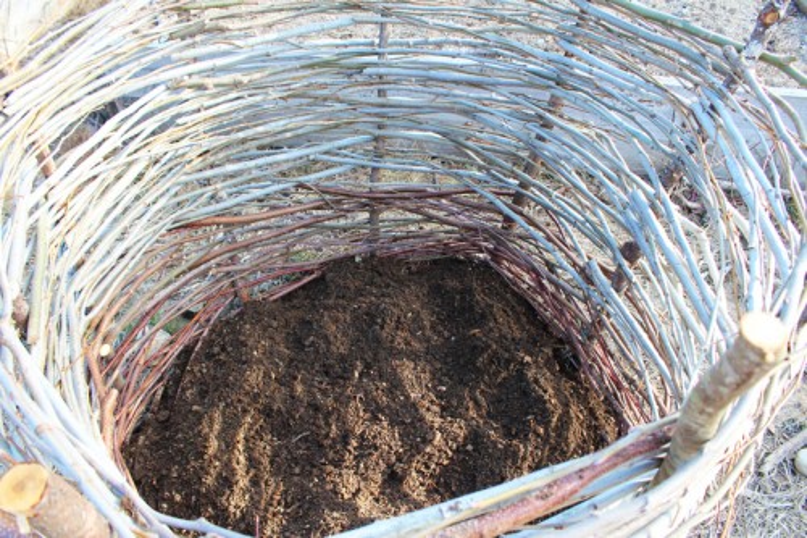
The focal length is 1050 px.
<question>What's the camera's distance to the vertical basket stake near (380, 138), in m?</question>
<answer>Around 2.050 meters.</answer>
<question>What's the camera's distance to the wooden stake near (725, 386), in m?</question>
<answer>Around 1.209 meters.</answer>
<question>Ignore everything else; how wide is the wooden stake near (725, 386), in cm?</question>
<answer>4.5 centimeters</answer>
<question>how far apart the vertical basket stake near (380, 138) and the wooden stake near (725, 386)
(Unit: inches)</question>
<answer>The distance is about 40.1 inches.</answer>
